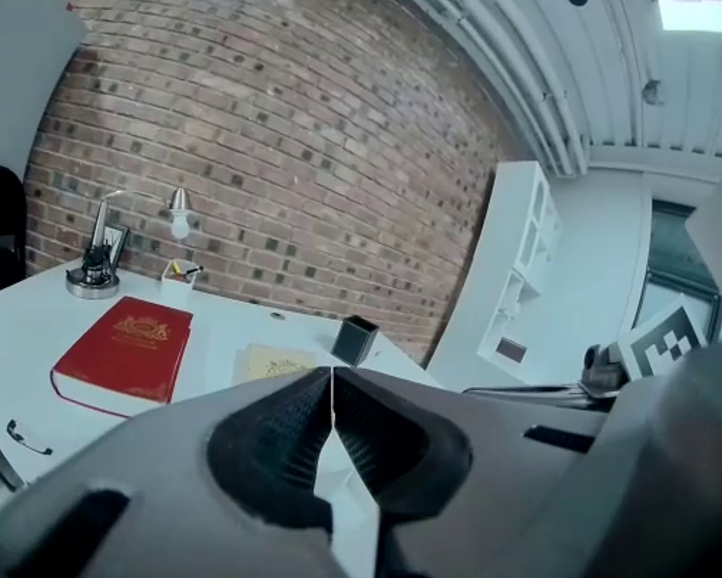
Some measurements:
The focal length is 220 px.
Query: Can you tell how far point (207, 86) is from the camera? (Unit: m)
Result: 0.402 m
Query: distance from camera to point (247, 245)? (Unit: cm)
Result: 66.0 cm
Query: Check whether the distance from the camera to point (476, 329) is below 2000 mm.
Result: yep
